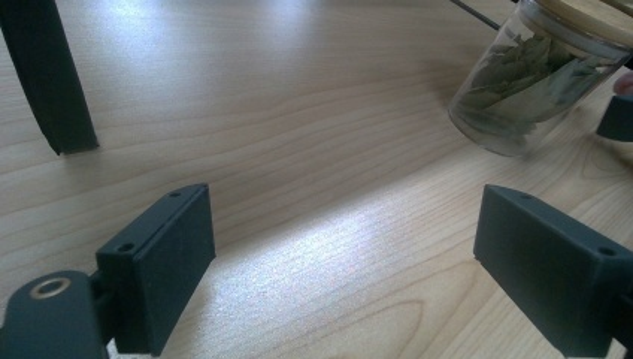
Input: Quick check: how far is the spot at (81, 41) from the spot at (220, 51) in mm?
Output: They're about 73 mm apart.
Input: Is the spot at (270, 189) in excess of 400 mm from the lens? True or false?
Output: false
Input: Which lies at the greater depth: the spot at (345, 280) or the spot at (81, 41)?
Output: Probably the spot at (81, 41).
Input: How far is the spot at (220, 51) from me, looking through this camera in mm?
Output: That's 204 mm.
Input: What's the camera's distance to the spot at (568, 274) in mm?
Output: About 61 mm.
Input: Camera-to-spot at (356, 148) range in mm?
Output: It's about 179 mm away.
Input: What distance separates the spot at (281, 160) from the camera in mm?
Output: That's 157 mm.
